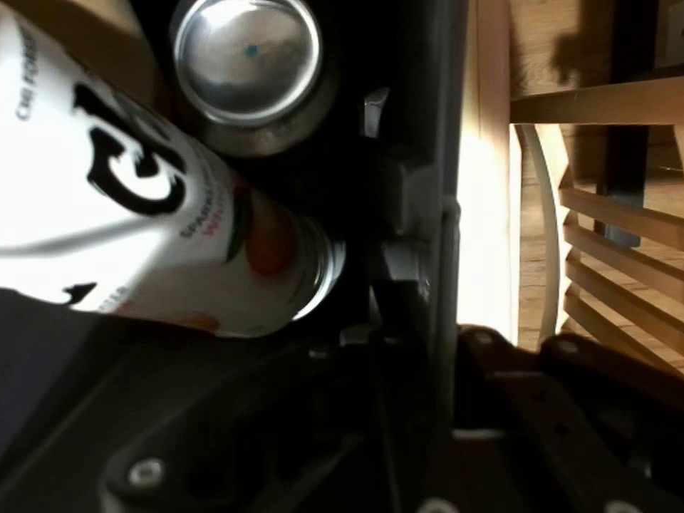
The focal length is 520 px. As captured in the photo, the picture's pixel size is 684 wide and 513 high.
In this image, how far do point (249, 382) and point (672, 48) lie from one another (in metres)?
1.119

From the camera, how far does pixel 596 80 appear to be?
1137 millimetres

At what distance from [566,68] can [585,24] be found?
0.286 ft

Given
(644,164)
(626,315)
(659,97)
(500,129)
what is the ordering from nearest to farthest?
(659,97) → (500,129) → (626,315) → (644,164)

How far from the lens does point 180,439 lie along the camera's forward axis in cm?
8.9

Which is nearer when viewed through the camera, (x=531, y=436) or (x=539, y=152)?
(x=531, y=436)

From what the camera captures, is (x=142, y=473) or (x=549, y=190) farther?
(x=549, y=190)

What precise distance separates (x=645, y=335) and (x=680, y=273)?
3.59 inches

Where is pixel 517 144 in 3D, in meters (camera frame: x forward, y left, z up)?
(0.747, -0.243, 0.156)

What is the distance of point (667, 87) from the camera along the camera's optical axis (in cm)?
38.2

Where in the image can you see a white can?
[130, 192]

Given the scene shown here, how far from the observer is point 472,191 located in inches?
18.29

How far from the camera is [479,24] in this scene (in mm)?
430

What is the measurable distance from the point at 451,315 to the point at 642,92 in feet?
1.255

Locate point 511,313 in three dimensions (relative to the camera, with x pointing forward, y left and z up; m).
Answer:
(0.494, -0.155, -0.052)

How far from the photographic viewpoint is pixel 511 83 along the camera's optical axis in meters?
1.172

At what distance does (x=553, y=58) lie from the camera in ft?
3.749

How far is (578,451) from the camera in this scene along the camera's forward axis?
0.273 feet
